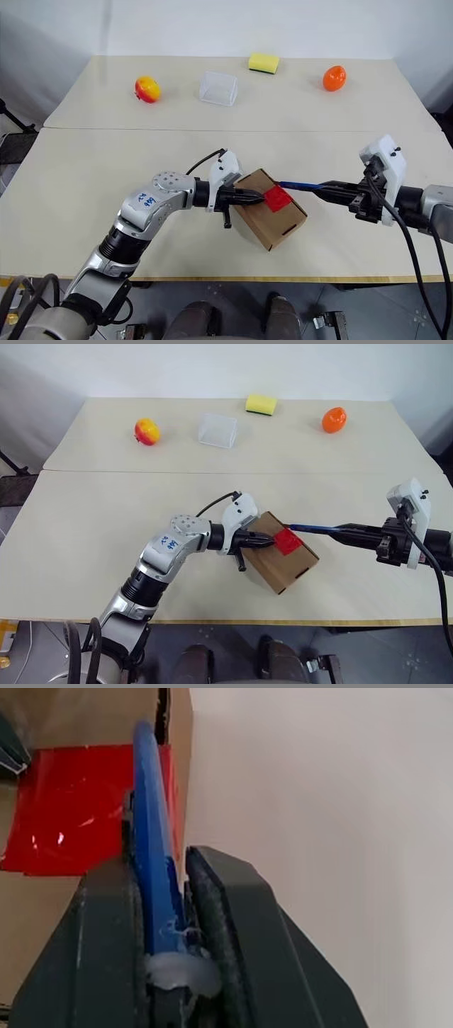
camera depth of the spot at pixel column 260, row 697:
0.249 metres
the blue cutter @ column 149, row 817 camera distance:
0.094 metres
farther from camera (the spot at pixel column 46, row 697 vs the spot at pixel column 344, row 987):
the spot at pixel column 46, row 697
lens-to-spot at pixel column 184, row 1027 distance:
0.065 metres
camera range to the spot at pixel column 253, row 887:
0.079 metres
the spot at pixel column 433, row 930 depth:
0.209 metres
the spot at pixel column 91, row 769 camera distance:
0.155 metres
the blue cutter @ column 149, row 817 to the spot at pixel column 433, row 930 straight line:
0.146 metres
